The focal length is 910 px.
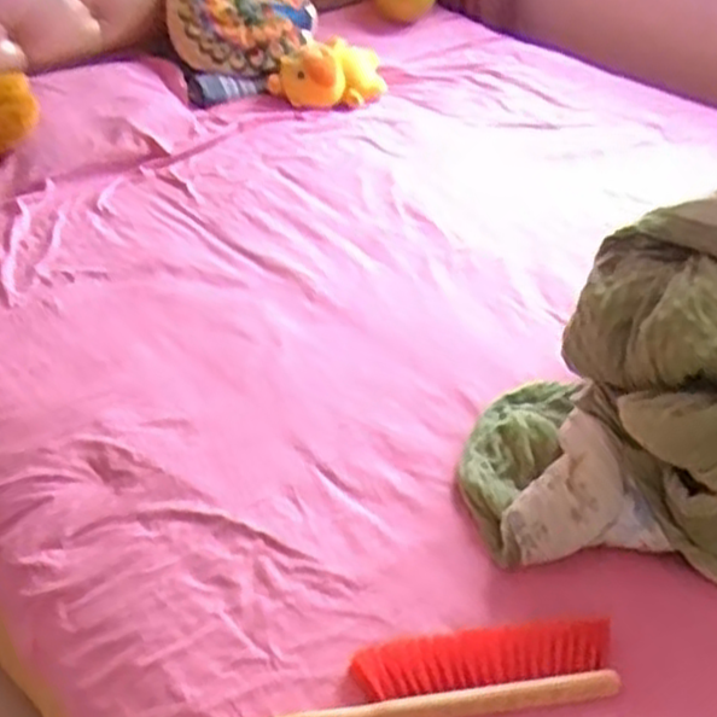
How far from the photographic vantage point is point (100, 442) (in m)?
1.244

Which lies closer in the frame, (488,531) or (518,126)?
(488,531)

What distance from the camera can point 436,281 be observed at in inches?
62.84

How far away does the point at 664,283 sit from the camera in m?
1.100

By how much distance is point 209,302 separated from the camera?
60.35 inches

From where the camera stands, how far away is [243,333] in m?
1.461

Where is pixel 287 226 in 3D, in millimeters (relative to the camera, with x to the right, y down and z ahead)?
(-140, -261, 1794)

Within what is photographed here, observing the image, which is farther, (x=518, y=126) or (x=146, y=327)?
(x=518, y=126)

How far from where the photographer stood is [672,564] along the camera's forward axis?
3.579ft

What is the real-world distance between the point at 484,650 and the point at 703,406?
1.191ft

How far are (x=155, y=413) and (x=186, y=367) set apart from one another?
0.385ft

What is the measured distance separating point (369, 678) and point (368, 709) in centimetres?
3.7

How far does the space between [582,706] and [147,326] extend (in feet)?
2.906

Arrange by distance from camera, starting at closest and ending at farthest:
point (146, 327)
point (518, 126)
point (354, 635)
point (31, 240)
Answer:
point (354, 635), point (146, 327), point (31, 240), point (518, 126)

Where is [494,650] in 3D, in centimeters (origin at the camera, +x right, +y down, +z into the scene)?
(14.4, 31.0, 96.7)

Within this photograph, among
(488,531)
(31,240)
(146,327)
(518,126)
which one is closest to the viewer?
(488,531)

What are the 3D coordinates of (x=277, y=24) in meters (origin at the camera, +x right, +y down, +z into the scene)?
(-0.202, -0.823, 2.253)

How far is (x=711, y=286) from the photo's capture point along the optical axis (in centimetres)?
105.7

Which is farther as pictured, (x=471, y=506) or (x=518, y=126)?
(x=518, y=126)

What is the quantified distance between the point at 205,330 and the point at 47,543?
457 mm

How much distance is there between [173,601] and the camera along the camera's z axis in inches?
42.06

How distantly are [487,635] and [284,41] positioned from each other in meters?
1.717

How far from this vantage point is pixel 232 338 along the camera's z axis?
1453 millimetres
